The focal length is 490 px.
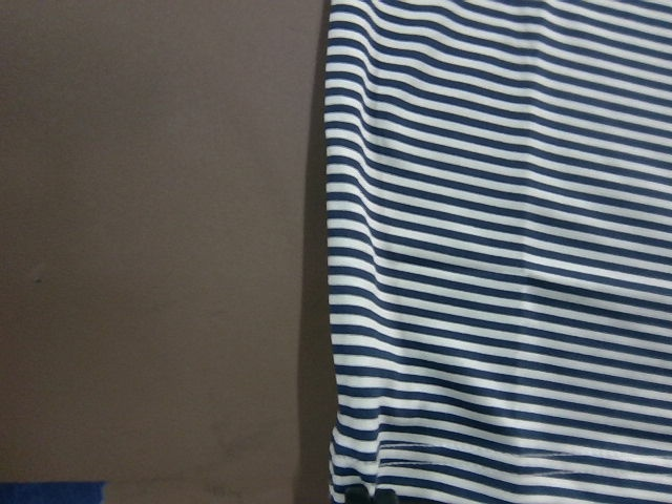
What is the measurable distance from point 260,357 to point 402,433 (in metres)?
0.060

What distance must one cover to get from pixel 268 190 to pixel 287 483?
0.108 meters

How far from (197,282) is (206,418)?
4.9 centimetres

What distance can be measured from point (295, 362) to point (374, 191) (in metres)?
0.071

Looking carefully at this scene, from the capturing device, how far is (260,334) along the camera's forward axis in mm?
179

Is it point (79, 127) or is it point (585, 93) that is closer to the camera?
point (79, 127)

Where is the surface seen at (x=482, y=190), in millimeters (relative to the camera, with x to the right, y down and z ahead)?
(58, -25, 193)

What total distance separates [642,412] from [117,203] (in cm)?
21.7

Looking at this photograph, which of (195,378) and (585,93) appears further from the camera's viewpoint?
(585,93)

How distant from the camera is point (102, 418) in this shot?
6.76 inches

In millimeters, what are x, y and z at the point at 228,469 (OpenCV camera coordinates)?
(-39, 77, 176)

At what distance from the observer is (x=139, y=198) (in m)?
0.177

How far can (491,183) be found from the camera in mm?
193

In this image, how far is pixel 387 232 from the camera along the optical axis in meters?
0.188

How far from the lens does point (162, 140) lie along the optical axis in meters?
0.179

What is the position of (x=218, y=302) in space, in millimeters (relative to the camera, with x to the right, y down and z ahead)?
(-43, 18, 178)

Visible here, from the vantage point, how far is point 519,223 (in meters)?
0.193

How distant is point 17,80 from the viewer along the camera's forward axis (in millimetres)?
174

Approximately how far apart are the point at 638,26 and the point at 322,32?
13.4cm

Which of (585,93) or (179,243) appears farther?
(585,93)

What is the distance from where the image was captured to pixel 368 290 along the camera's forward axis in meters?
0.177
